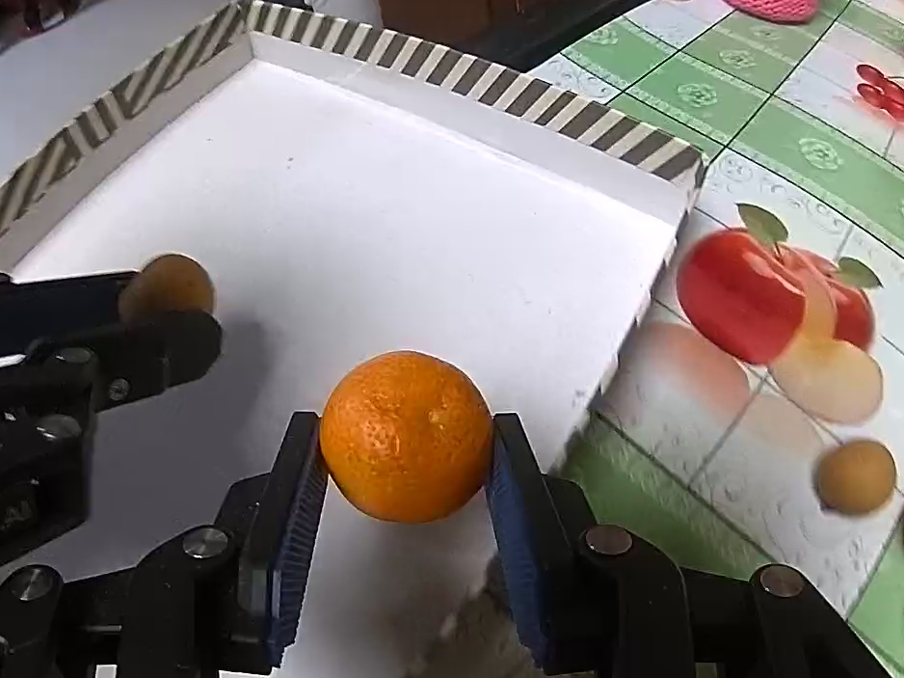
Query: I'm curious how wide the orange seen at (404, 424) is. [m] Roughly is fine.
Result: It's about 0.03m across.
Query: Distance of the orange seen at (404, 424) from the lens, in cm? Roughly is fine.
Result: Approximately 10cm.
